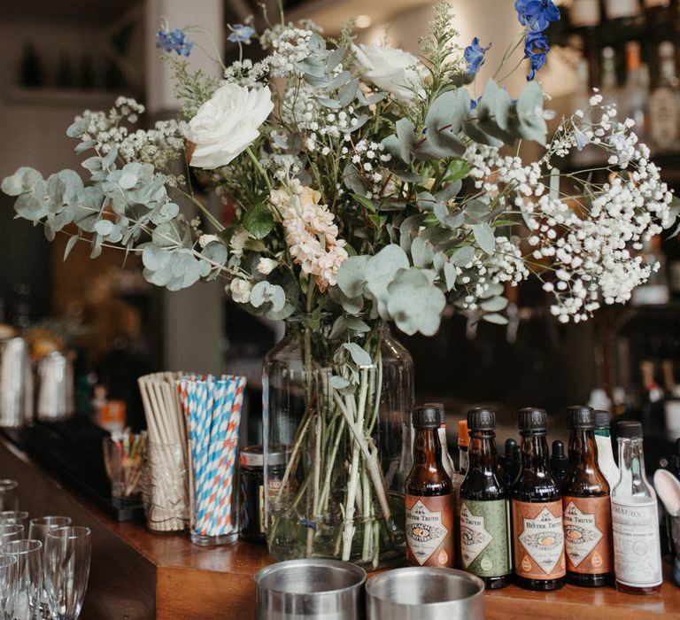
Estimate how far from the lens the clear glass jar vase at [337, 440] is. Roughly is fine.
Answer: Approximately 118cm.
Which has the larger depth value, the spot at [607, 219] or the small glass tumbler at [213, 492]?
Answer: The small glass tumbler at [213, 492].
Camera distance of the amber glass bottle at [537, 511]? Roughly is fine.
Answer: Approximately 110cm.
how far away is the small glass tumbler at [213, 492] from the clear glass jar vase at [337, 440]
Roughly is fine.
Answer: Approximately 19cm.
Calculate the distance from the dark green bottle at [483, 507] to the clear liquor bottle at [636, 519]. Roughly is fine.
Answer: Approximately 14cm.
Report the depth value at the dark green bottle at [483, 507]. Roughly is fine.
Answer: Approximately 111cm.
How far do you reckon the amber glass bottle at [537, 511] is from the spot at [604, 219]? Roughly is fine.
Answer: Approximately 27cm.
